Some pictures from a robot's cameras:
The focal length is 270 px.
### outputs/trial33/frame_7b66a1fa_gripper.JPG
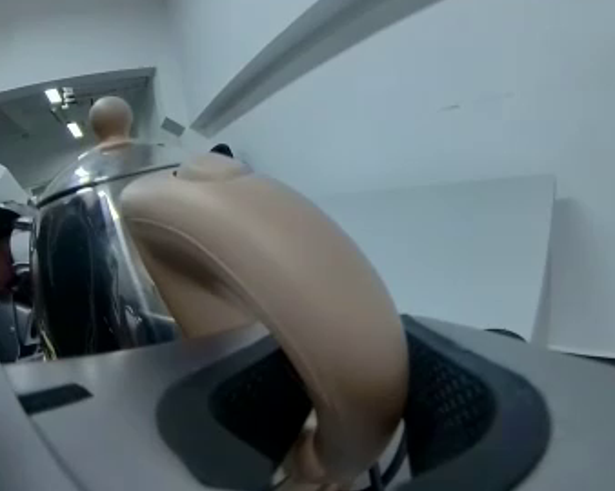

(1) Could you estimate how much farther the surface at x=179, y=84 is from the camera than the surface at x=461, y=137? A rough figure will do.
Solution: About 1337 mm
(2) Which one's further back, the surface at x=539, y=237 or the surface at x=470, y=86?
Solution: The surface at x=470, y=86
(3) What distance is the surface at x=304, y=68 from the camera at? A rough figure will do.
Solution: About 1051 mm
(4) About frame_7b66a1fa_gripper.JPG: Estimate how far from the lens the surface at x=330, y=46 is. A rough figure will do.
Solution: About 894 mm
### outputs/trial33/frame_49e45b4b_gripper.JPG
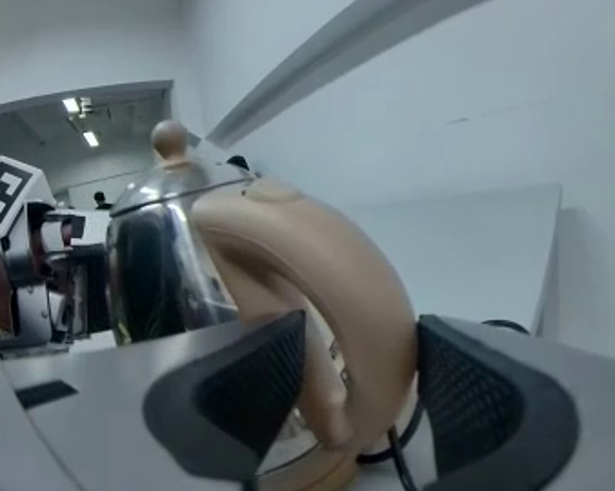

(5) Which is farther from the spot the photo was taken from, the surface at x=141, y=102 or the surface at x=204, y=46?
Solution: The surface at x=141, y=102
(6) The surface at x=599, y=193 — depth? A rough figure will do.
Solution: About 466 mm
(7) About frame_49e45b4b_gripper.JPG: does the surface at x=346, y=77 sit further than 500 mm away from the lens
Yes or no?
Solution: Yes
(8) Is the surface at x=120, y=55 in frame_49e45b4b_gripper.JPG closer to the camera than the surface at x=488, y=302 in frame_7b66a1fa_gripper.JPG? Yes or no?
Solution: No
